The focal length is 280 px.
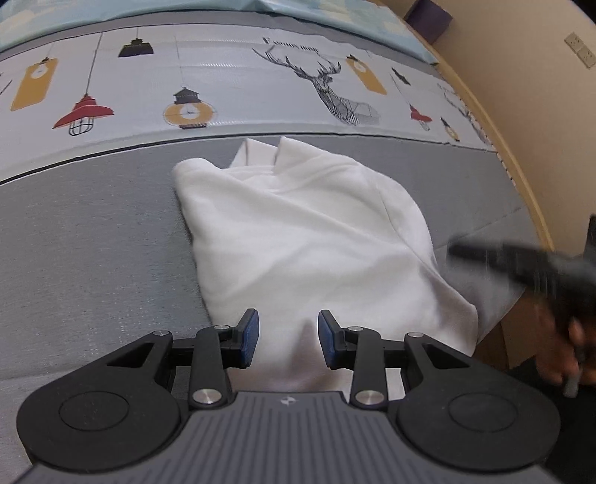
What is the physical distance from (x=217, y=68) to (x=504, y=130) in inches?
51.58

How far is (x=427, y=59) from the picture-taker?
0.76 metres

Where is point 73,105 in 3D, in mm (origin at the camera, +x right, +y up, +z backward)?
(-271, 179, -233)

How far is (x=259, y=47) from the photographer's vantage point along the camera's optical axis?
0.40 metres

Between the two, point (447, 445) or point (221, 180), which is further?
point (221, 180)

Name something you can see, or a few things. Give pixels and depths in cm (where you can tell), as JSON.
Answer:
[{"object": "white garment", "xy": [308, 238], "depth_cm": 22.2}, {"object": "printed band", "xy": [223, 86]}, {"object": "grey bed cover", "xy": [93, 242], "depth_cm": 20.2}, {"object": "beige wall", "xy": [522, 93]}]

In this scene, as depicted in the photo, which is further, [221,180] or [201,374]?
[221,180]

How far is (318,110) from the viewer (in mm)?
380

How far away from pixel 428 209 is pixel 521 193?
617 mm

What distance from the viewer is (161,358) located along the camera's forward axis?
0.253 ft

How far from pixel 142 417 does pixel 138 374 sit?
0.02 m

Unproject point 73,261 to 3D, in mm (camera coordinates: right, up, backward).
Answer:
(-190, -12, -189)

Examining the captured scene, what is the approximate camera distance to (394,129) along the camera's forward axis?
0.45m

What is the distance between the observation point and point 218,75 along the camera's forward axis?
0.34 m

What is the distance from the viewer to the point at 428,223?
0.38 metres

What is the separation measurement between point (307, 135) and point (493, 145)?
0.78 m

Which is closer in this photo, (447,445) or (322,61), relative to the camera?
(447,445)

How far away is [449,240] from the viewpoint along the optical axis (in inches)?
15.34
